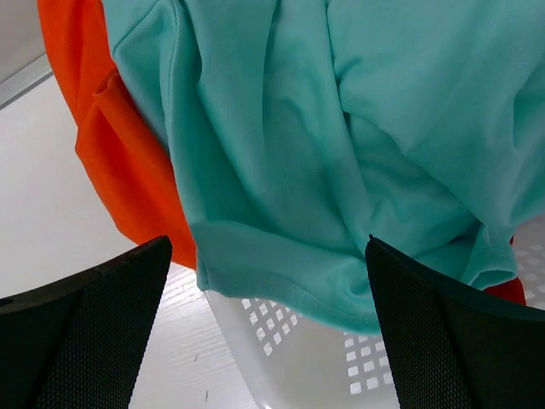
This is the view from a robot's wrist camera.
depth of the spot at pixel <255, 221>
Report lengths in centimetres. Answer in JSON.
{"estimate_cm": 18.2}
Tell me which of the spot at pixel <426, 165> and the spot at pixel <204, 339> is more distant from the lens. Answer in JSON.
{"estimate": "spot at pixel <204, 339>"}
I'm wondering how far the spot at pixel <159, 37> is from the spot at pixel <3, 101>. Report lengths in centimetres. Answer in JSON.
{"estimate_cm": 32.0}
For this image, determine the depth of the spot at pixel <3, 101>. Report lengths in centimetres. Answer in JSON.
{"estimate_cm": 35.6}
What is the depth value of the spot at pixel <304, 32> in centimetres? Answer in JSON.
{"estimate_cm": 17.5}
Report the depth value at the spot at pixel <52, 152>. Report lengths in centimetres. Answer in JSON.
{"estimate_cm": 34.4}
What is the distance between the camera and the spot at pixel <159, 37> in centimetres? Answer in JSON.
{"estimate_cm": 15.1}
